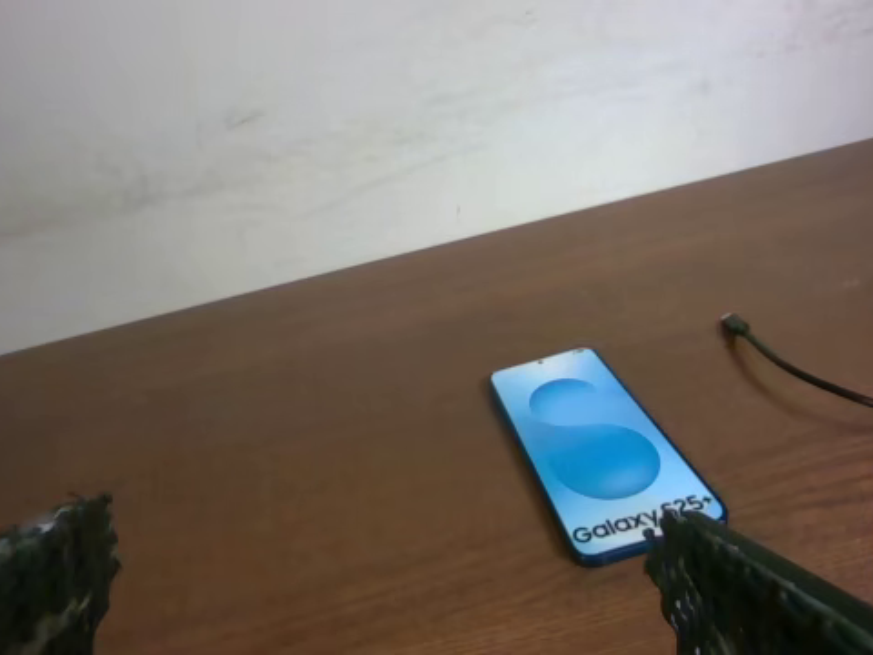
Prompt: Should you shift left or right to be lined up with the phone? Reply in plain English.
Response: Right!

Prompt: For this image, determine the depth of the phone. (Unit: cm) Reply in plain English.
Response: About 31 cm from the camera.

